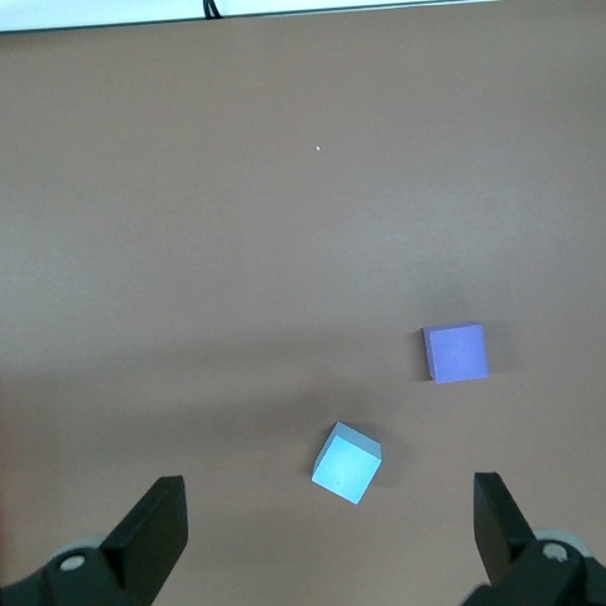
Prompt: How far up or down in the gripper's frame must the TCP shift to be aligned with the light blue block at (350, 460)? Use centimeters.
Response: 16.0 down

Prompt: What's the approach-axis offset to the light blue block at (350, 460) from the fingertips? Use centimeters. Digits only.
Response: 37.2

